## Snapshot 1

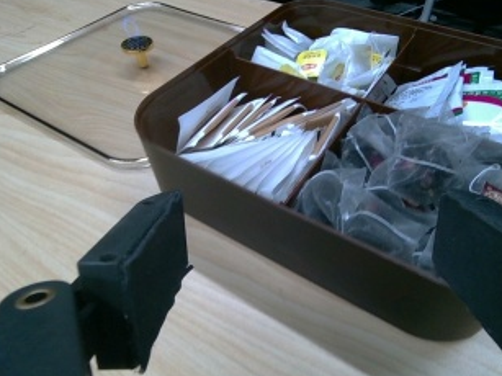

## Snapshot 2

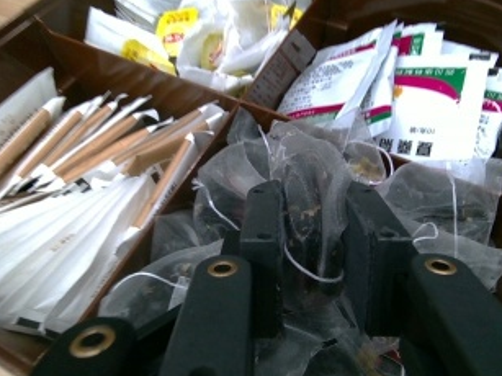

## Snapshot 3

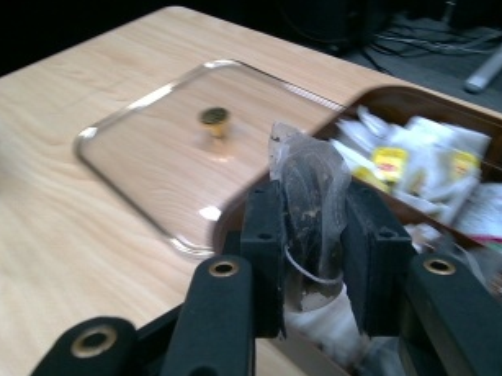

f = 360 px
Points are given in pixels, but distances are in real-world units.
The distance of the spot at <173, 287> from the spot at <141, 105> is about 27 centimeters.
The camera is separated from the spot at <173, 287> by 29 centimeters.
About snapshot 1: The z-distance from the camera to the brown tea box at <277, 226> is 20 centimeters.
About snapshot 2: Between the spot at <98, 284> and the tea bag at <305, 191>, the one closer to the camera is the tea bag at <305, 191>.
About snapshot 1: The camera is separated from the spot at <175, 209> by 9 centimeters.
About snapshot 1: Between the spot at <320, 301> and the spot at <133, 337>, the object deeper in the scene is the spot at <320, 301>.
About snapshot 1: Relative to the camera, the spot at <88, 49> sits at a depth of 43 centimeters.
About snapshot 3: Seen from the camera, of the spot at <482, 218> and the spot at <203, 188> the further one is the spot at <203, 188>.
